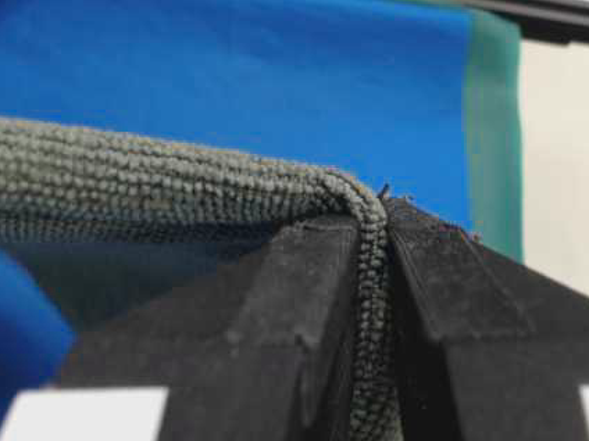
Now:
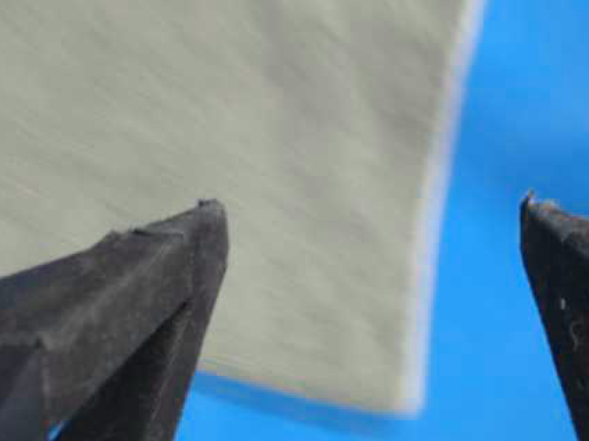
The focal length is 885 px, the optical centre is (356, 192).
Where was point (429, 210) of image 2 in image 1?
out of view
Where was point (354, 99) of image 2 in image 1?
out of view
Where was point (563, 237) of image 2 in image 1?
on the gripper
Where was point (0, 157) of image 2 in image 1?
out of view
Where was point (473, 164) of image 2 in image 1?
out of view
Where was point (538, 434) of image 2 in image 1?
out of view
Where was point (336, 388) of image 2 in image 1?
out of view
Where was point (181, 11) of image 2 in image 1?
out of view
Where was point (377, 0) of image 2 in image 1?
out of view
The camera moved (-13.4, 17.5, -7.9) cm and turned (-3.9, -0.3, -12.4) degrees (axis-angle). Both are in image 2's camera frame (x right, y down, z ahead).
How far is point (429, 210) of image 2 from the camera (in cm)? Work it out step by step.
Same point in image 1: out of view, so can't triangulate
Depth by eye ≈ 36.0 cm
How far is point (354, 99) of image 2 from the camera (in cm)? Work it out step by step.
Same point in image 1: out of view, so can't triangulate
Depth by eye ≈ 33.9 cm
